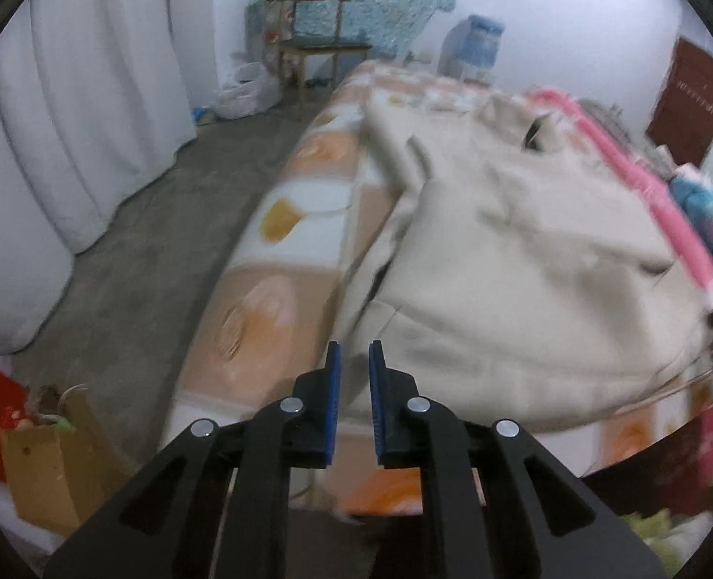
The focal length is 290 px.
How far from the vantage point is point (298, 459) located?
0.212 ft

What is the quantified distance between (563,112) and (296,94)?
1527 mm

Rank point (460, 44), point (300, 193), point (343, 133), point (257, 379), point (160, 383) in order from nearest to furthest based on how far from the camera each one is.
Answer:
point (257, 379), point (300, 193), point (343, 133), point (160, 383), point (460, 44)

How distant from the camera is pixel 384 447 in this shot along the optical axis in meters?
0.067

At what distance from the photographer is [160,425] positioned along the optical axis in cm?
51.2

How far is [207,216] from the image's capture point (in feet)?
2.849

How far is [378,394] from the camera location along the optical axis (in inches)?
3.39

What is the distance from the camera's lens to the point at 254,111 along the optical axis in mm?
1283

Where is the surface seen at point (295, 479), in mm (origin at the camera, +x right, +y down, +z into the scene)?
(-31, 99, 125)

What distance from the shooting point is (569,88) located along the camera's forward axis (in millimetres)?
1390

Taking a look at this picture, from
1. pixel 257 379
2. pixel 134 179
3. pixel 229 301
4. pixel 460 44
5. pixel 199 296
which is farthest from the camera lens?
pixel 460 44

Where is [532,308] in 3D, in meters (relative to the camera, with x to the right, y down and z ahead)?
(0.118, 0.014, 0.169)

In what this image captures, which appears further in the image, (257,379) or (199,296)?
(199,296)

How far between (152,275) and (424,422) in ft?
3.011

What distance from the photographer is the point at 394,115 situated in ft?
0.897

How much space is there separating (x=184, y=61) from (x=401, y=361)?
1.859 m

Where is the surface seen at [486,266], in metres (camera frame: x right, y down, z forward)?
(0.088, -0.015, 0.183)

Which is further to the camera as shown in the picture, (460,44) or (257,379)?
(460,44)

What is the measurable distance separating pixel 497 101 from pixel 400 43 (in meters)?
1.706

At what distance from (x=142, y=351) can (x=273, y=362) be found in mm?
690

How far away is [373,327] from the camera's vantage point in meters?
0.150

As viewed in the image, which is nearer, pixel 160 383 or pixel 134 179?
pixel 160 383

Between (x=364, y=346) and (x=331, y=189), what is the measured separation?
0.491 ft
